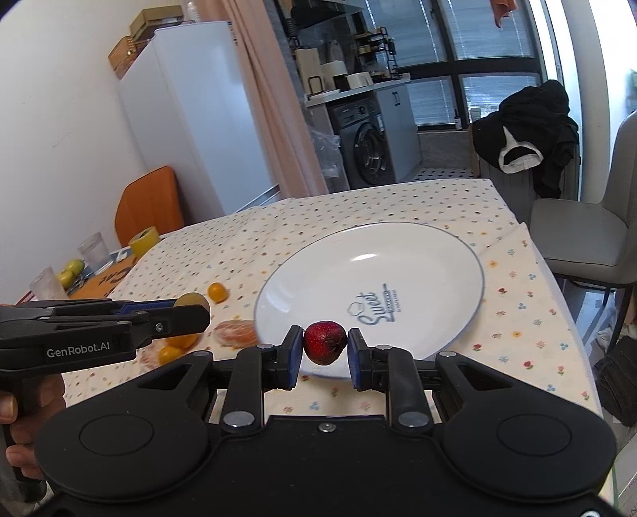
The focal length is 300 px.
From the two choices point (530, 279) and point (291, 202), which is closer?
point (530, 279)

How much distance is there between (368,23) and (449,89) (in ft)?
3.384

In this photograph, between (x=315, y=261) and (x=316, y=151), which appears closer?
(x=315, y=261)

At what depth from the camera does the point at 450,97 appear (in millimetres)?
2229

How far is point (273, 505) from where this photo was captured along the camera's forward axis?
3.4cm

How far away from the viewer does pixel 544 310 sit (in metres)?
0.207

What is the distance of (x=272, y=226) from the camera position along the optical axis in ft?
1.703

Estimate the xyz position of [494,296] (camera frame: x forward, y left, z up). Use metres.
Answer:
(0.242, -0.153, -0.030)

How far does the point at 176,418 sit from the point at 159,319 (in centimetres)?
11.2

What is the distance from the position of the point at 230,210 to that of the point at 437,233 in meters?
1.007

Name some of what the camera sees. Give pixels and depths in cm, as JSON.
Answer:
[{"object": "dark-red strawberry", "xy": [325, 342], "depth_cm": 12.8}]

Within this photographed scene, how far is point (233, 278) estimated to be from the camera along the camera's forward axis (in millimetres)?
397

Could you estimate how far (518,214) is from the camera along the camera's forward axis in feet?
3.332

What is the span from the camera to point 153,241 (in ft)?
2.027

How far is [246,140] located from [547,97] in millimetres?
1242

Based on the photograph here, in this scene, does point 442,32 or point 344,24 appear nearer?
point 442,32

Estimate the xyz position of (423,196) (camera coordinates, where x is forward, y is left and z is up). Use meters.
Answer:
(0.465, -0.156, 0.111)

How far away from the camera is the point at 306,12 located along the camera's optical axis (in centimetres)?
143.9
